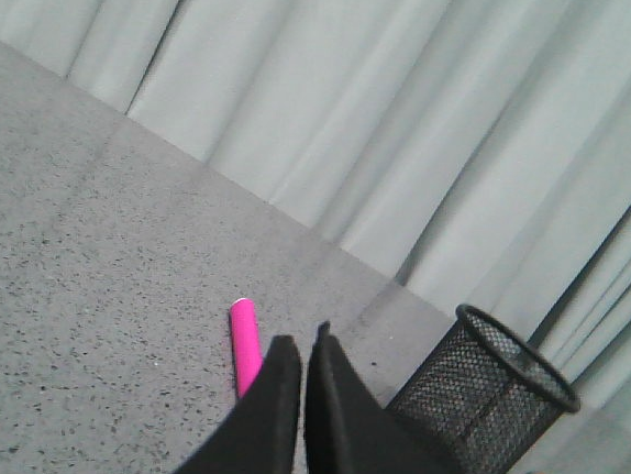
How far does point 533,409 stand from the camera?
0.31 meters

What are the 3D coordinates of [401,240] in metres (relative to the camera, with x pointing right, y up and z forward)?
(0.115, -0.004, 0.724)

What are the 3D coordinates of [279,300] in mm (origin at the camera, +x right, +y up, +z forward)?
(-29, -52, 440)

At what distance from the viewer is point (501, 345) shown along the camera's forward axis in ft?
1.25

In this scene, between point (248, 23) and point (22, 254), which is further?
point (248, 23)

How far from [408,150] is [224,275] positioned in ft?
1.14

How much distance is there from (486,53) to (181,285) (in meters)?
0.46

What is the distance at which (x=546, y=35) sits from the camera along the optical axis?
656mm

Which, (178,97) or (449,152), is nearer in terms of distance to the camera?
(178,97)

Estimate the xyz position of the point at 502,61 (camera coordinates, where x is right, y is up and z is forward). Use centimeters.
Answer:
(22.1, 20.8, 64.1)

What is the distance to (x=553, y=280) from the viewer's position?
31.69 inches

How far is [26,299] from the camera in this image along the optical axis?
25.9cm

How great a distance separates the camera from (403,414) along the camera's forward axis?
345mm

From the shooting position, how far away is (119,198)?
0.42m

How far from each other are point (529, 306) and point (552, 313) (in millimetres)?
43

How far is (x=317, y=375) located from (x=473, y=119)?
24.96 inches

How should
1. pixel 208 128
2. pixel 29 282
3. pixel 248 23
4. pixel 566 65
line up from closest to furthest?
pixel 29 282 < pixel 248 23 < pixel 208 128 < pixel 566 65

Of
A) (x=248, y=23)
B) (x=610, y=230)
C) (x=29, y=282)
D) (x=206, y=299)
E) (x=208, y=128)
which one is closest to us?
(x=29, y=282)

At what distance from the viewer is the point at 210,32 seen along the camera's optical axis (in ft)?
1.93

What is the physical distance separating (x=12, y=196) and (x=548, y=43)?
612 mm

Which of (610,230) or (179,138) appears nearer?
(179,138)

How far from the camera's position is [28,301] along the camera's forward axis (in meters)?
0.26

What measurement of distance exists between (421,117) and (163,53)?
0.31m
